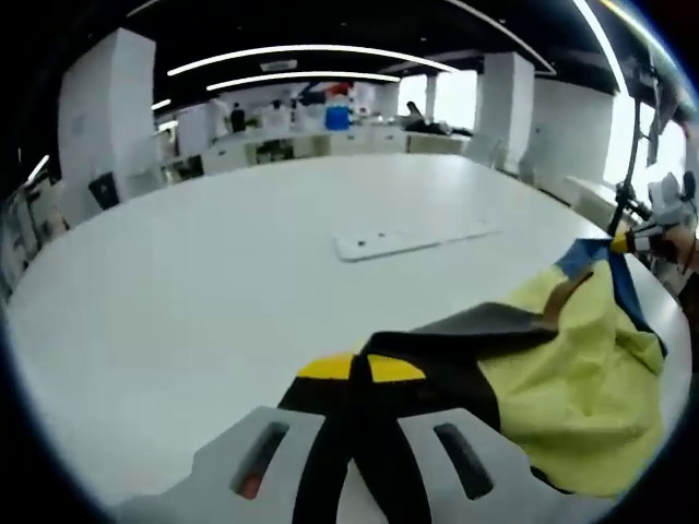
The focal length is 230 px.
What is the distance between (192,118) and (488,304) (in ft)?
7.333

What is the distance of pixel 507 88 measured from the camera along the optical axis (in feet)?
7.672

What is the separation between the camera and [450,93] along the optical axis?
3.877 m

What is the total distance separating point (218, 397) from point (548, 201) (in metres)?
0.868

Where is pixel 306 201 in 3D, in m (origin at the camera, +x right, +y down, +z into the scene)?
(-0.101, -0.115, 0.437)

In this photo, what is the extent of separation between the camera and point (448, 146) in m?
2.259

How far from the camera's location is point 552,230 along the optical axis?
0.377m

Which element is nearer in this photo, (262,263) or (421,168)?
(262,263)

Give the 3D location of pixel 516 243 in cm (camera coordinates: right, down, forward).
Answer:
(26.0, -2.7, 32.1)

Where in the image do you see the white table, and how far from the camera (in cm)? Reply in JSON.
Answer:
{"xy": [218, 295], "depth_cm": 21.2}

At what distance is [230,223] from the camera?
0.360 m

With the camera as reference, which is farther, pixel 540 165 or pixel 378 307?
pixel 540 165

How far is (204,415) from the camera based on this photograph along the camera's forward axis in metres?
0.109

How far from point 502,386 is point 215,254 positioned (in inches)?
13.60

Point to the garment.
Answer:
(579,383)

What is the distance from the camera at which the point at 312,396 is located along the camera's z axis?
7.3cm

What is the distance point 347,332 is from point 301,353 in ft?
0.136

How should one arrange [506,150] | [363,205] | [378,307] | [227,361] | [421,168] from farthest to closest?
1. [506,150]
2. [421,168]
3. [363,205]
4. [378,307]
5. [227,361]

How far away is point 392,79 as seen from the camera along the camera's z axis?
484.5cm
